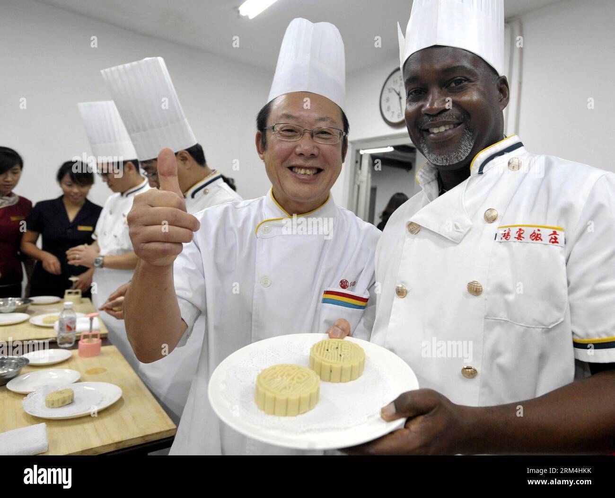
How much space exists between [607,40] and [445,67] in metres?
3.19

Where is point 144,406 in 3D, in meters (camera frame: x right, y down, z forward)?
(-0.70, 0.67, 1.52)

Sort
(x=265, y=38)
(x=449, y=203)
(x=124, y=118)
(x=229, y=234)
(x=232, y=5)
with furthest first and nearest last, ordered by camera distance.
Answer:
(x=265, y=38), (x=232, y=5), (x=124, y=118), (x=229, y=234), (x=449, y=203)

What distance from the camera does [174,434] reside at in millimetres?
1384

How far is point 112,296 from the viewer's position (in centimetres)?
178

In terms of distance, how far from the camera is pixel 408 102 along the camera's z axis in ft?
3.96

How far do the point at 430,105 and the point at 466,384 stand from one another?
32.6 inches

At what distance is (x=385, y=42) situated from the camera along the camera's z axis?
4.43m

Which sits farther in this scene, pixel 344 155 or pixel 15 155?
pixel 15 155

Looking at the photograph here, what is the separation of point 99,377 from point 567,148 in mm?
4111

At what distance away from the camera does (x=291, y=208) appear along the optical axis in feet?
4.73

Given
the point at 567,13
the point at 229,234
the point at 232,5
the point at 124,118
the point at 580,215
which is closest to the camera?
the point at 580,215

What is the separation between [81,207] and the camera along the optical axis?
3791 mm

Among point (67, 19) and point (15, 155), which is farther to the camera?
point (67, 19)

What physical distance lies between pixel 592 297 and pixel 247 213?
115 cm

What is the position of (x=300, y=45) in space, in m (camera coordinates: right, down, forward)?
(-0.03, -0.88, 1.54)

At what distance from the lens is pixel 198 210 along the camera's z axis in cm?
250

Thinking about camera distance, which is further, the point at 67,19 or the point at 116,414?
the point at 67,19

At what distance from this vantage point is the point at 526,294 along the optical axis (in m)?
0.90

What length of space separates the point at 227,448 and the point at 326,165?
3.66 ft

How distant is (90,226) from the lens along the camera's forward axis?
12.5ft

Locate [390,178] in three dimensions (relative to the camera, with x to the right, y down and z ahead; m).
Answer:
(1.25, -1.06, 5.37)

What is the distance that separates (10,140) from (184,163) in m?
3.12
